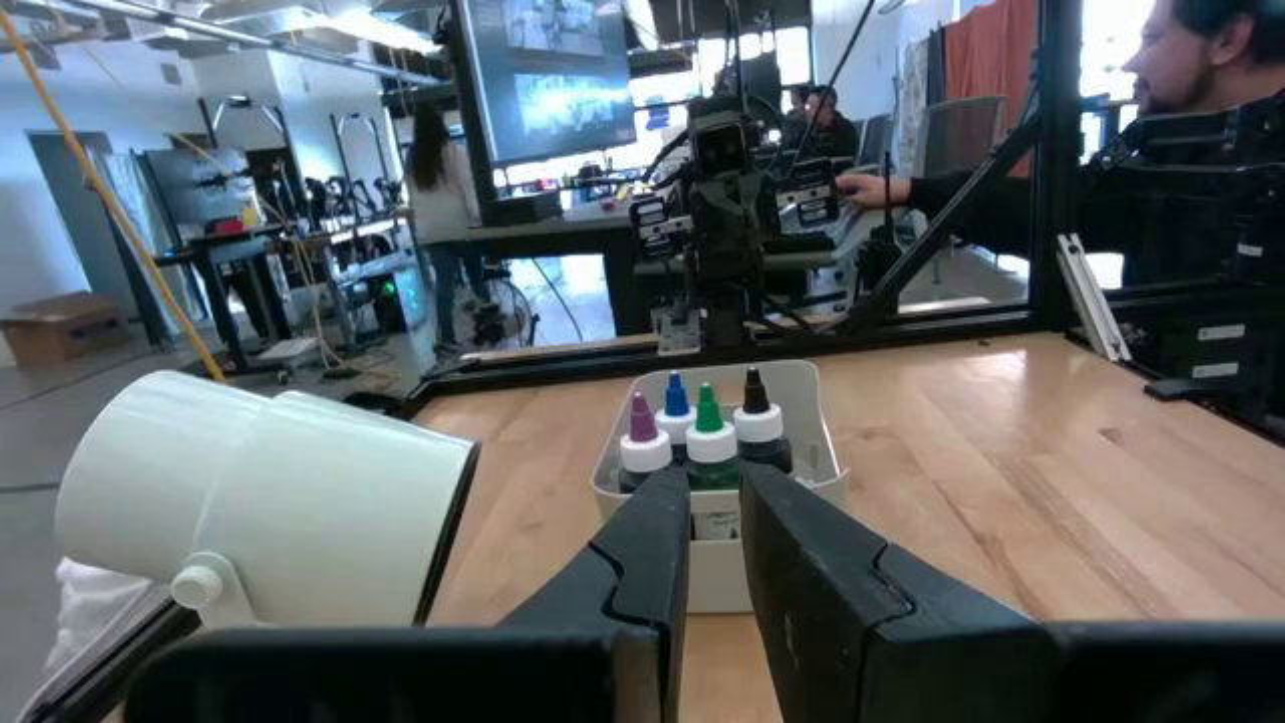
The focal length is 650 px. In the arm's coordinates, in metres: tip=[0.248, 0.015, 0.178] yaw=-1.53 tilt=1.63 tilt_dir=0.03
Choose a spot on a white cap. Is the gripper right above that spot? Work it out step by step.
White cap: pixel (645, 454)
Spot straight below the gripper: below the image
Error right in the image ≈ -0.024 m
Error up in the image ≈ 0.220 m
Image right, in the arm's axes = (cos(yaw), sin(yaw)) = (cos(-1.53), sin(-1.53)) = (0.041, -0.999)
Image up, in the arm's axes = (-sin(yaw), cos(yaw)) = (0.999, 0.041)
Move = error right × image right + error up × image up = -0.024 × (0.041, -0.999) + 0.220 × (0.999, 0.041) = (0.219, 0.033) m
Target = tip + move = (0.248, 0.015) + (0.219, 0.033) = (0.467, 0.048) m
Length of the move = √(0.219² + 0.033²) = 0.221 m
Lined up (within 0.02 m)? 0.221 ≥ 0.02, so no
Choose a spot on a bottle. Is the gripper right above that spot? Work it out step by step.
Bottle: pixel (759, 424)
Spot straight below the gripper: below the image
Error right in the image ≈ 0.041 m
Error up in the image ≈ 0.245 m
Image right, in the arm's axes = (cos(yaw), sin(yaw)) = (cos(-1.53), sin(-1.53)) = (0.041, -0.999)
Image up, in the arm's axes = (-sin(yaw), cos(yaw)) = (0.999, 0.041)
Move = error right × image right + error up × image up = 0.041 × (0.041, -0.999) + 0.245 × (0.999, 0.041) = (0.246, -0.031) m
Target = tip + move = (0.248, 0.015) + (0.246, -0.031) = (0.494, -0.016) m
Length of the move = √(0.246² + (-0.031)²) = 0.248 m
Lined up (within 0.02 m)? 0.248 ≥ 0.02, so no
